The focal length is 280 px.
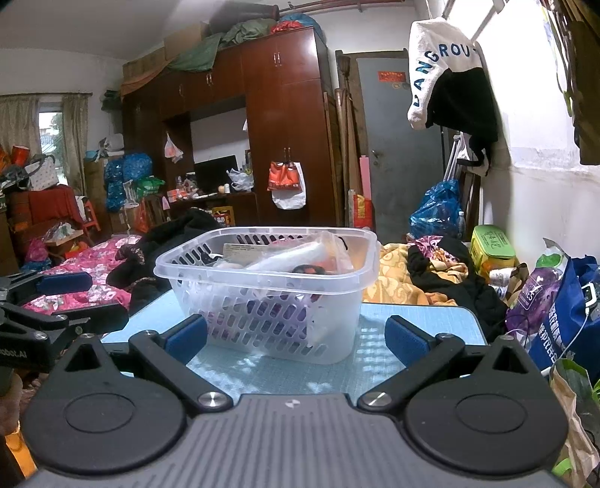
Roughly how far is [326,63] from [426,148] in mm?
1346

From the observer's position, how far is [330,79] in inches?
99.69

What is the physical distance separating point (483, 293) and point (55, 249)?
3.30 meters

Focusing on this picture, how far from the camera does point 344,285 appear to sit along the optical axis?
0.871 ft

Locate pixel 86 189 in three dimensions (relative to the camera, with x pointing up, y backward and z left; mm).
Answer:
(839, -2936, 2831)

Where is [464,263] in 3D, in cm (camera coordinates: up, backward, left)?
(-5.1, -106.1, -72.9)

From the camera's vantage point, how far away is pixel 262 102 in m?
2.43

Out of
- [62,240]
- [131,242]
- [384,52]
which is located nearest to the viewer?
[131,242]

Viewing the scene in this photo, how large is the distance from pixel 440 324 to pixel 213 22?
3.57 m

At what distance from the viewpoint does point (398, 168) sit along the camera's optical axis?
254.2 centimetres

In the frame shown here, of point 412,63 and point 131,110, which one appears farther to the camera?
point 131,110

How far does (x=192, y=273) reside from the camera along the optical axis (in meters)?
0.32

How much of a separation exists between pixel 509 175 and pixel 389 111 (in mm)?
1752

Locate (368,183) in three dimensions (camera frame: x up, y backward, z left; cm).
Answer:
(68.4, -269.9, -72.5)

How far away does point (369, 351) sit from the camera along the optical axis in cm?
34.5

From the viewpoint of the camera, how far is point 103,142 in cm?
288.1

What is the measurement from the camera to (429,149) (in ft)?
7.90

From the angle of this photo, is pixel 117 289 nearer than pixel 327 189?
Yes

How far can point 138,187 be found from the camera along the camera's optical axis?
2826mm

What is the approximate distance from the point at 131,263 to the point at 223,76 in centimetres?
221.6

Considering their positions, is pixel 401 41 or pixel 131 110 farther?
pixel 131 110

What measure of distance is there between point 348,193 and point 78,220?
3036 millimetres

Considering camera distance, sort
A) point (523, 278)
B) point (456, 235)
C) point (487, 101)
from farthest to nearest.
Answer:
point (456, 235) → point (487, 101) → point (523, 278)
